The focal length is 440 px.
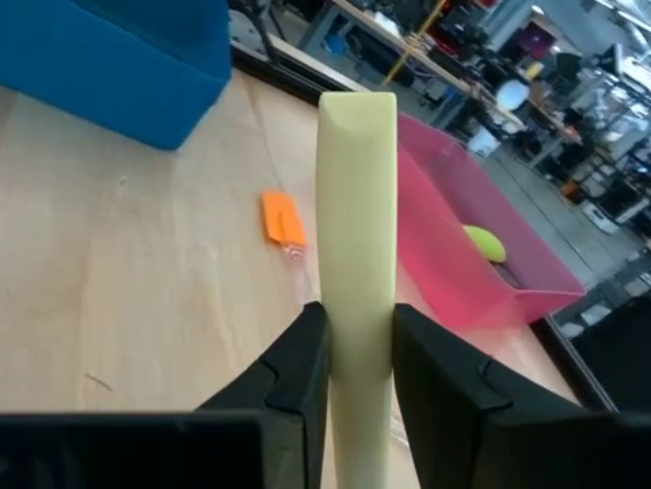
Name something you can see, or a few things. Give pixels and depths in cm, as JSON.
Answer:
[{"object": "cream-handled knife", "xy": [357, 258], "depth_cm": 10.0}]

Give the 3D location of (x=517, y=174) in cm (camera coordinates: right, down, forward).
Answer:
(205.2, -74.9, 475.2)

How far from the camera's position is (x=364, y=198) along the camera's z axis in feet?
0.33

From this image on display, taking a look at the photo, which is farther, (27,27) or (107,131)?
(107,131)

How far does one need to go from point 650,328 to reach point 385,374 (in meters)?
2.34

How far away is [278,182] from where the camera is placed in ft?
1.22

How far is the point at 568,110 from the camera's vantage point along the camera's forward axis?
479.5cm

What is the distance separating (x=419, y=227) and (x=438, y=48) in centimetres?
233.5

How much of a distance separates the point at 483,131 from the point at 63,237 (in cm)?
404.5

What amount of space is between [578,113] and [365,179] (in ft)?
18.22

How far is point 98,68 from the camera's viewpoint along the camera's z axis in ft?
0.86

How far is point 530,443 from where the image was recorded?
0.156 ft

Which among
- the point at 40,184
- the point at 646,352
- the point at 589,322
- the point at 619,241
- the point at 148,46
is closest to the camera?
the point at 40,184

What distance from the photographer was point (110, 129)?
28.8cm

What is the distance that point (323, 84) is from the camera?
578mm

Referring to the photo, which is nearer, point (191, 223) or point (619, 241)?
point (191, 223)

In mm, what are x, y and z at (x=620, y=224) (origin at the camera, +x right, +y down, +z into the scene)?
(3066, -205, 4620)

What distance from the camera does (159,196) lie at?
274 millimetres
